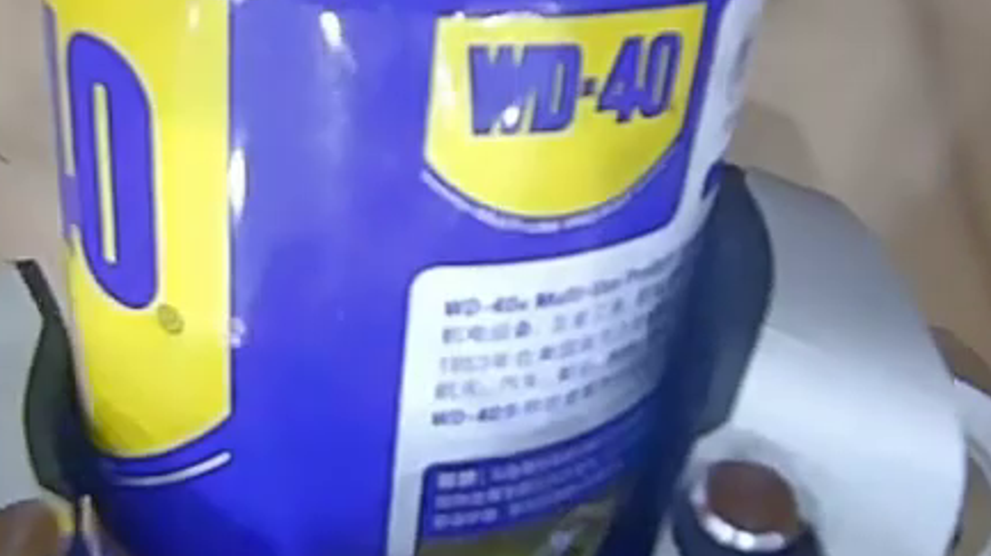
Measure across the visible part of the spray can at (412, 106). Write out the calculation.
Actual span: about 5.2 cm
Edge pixels: (57, 125), (739, 90)
Span in pixels = sqrt((739 - 57)^2 + (125 - 90)^2) = 683 px
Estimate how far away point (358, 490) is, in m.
0.09
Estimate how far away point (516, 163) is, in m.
0.07
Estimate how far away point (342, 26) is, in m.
0.07
